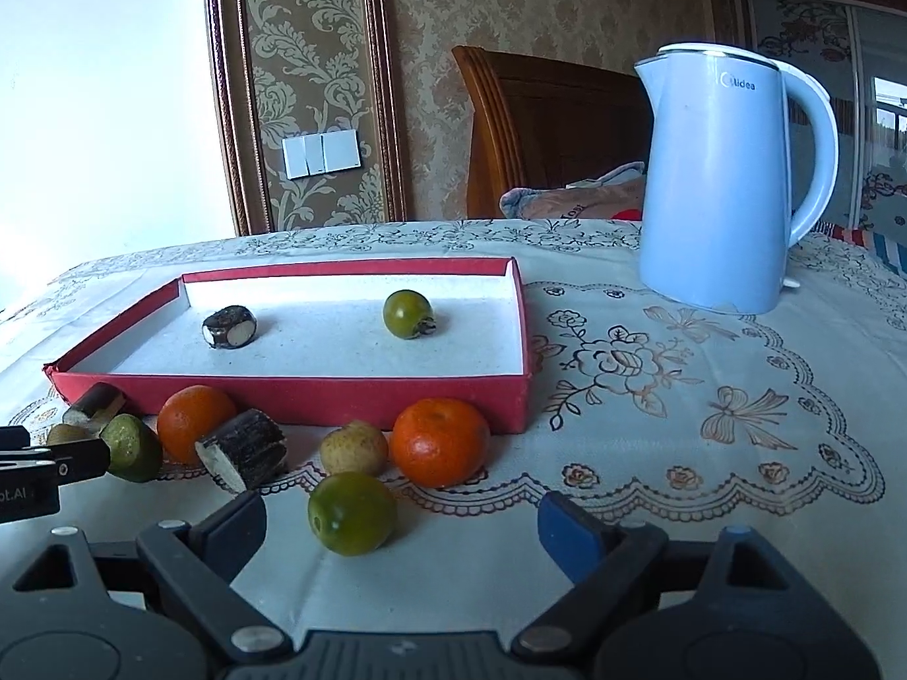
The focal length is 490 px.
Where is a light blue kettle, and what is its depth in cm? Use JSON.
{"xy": [724, 185], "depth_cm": 31.9}
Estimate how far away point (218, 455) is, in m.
0.212
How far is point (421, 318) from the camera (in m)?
0.329
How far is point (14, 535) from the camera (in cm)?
19.5
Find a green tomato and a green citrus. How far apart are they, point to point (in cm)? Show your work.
Green tomato: at (407, 314), depth ≈ 32.8 cm
Green citrus: at (130, 447), depth ≈ 21.8 cm
Gap in the image plane ≈ 16.0 cm
Depth gap = 32.8 - 21.8 = 11.0 cm
Straight-line distance = √(gap in the image plane² + depth gap²) = √(16.0² + 11.0²) = 19.4 cm
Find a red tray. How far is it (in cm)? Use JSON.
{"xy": [351, 400], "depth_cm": 24.7}
